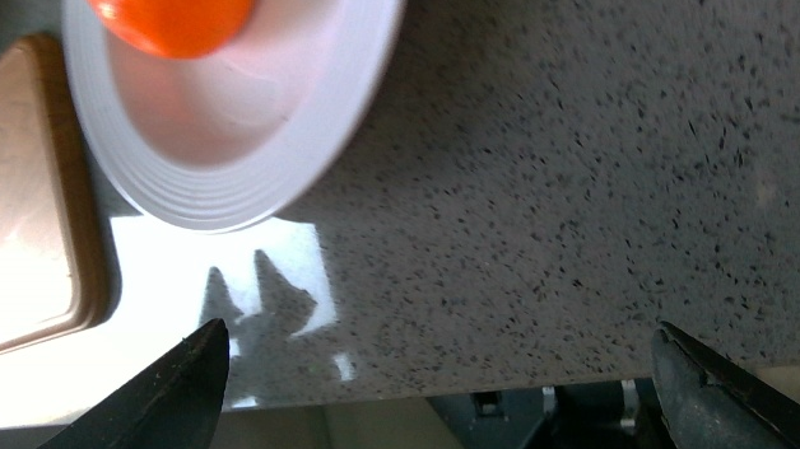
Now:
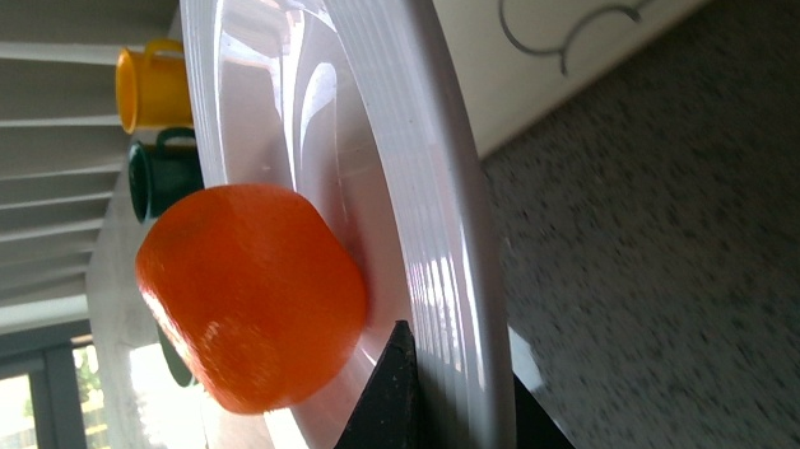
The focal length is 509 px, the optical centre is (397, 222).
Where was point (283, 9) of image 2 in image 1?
out of view
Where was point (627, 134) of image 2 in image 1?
out of view
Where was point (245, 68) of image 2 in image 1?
out of view
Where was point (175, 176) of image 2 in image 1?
out of view
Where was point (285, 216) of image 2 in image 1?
out of view
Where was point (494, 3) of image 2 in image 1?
out of view
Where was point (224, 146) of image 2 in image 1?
out of view
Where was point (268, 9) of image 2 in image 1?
out of view
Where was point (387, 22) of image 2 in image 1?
out of view
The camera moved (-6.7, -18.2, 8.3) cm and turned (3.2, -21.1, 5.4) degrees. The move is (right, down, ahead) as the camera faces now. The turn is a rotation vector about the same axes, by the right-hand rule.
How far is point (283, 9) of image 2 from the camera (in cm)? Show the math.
In image 1: out of view, so can't triangulate
Depth: about 15.3 cm
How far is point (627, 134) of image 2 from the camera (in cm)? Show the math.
In image 1: out of view, so can't triangulate
Depth: about 16.8 cm
